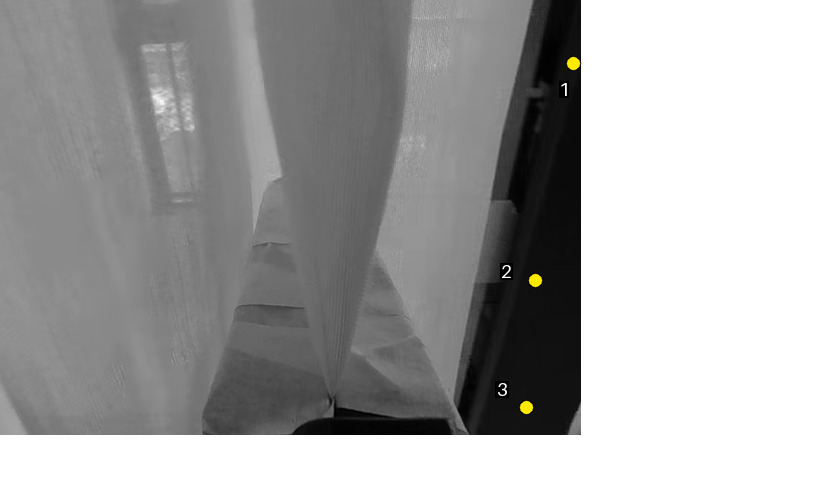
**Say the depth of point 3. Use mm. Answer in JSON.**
{"result_mm": 391}

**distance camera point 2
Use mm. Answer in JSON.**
{"result_mm": 332}

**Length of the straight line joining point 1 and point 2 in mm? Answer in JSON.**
{"result_mm": 144}

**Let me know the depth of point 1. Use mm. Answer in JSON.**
{"result_mm": 264}

